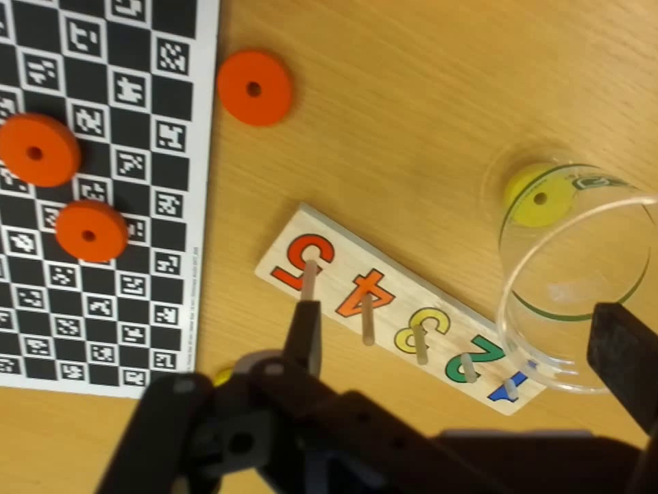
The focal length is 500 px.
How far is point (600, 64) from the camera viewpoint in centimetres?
24.4

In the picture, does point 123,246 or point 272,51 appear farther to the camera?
point 123,246

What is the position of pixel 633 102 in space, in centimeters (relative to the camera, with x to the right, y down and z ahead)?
(15.8, -7.5, 25.2)

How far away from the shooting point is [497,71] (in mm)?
250

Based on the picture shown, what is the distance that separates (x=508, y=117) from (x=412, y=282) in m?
0.110

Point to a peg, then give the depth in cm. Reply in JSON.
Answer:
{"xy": [368, 322], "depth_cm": 28.9}

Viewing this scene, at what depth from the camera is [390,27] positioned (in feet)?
0.797

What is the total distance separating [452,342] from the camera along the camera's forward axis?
327mm

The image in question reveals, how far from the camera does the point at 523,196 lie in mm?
252

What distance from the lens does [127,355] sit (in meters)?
0.347

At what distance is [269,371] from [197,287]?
0.217 metres

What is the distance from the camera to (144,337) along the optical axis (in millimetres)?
340

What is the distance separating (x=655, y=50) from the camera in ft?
0.782

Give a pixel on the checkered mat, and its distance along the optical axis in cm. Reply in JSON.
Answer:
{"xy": [79, 309], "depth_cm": 32.7}

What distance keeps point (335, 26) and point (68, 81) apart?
13.3 cm

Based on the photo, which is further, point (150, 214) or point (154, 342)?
point (154, 342)

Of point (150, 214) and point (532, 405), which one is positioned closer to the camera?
point (150, 214)

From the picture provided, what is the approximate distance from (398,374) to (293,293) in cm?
10.6

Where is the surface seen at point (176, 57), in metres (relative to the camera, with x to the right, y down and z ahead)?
(-0.073, -0.092, 0.249)

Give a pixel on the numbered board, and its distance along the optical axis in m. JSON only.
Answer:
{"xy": [402, 301], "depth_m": 0.312}
